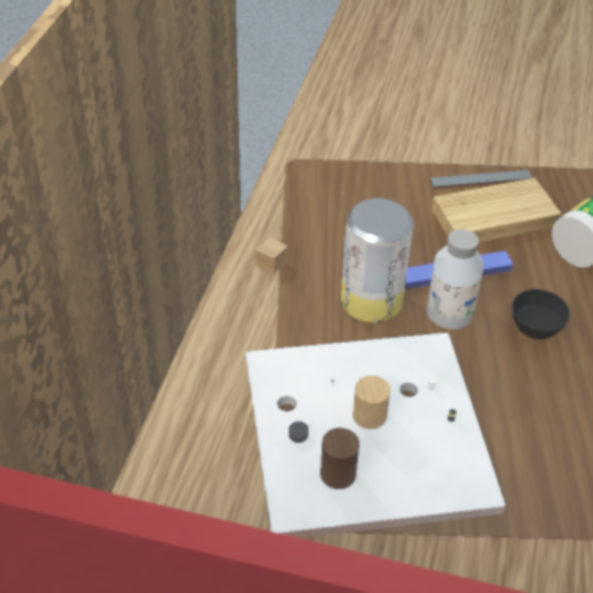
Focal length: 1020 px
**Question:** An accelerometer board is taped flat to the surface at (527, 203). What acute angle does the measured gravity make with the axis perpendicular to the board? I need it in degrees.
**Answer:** 0

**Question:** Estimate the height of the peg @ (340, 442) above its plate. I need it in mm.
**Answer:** 48

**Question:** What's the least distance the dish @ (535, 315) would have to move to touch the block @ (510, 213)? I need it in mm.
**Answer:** 106

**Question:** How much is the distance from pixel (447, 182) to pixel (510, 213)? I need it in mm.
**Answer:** 98

